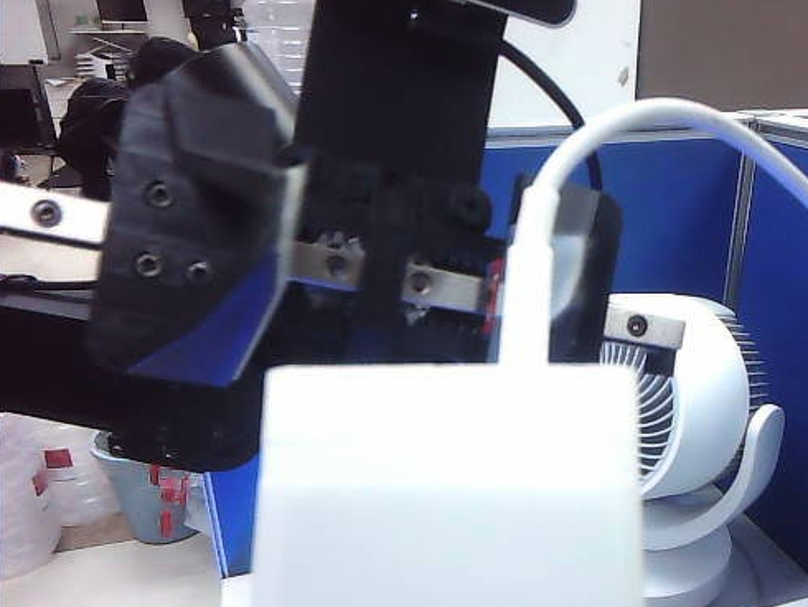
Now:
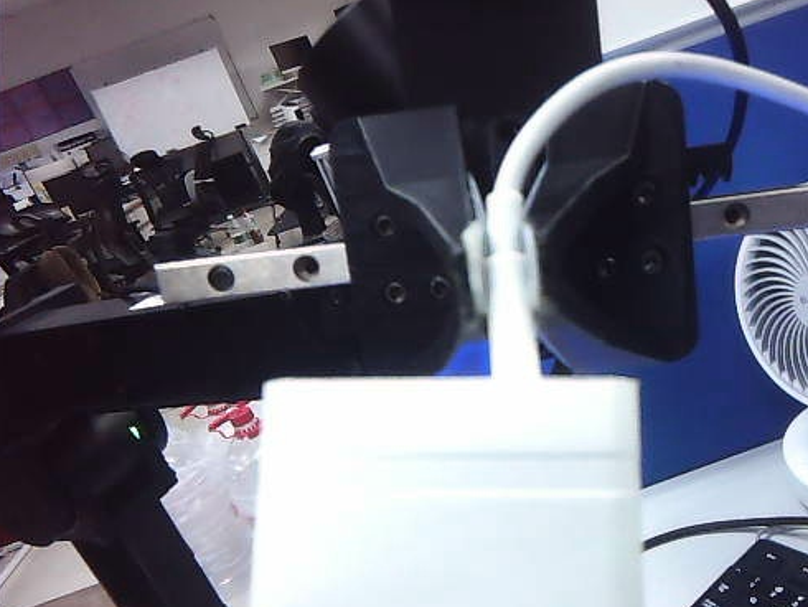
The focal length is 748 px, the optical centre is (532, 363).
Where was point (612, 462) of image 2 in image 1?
moved
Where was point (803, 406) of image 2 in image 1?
hidden
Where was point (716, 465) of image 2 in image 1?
hidden
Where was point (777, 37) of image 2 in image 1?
[606, 161]
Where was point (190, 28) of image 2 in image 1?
out of view
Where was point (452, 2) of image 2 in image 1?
moved
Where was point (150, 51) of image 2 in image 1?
out of view
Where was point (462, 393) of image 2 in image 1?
moved
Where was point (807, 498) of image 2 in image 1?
hidden
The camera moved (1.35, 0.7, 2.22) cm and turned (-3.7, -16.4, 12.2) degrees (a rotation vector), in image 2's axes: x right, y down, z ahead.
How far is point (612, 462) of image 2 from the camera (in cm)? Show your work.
Match in image 1: it moved, so can't triangulate
Estimated depth ≈ 9.5 cm
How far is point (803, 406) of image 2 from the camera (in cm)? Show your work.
Match in image 1: hidden, so can't triangulate
Estimated depth ≈ 83.7 cm
